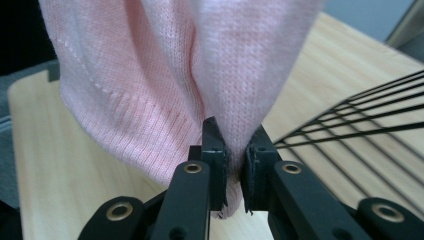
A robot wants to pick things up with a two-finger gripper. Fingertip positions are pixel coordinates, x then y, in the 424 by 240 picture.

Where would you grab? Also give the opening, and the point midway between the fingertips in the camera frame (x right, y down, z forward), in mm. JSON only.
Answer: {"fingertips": [[392, 121], [415, 135]], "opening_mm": 28, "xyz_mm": [250, 11, 281]}

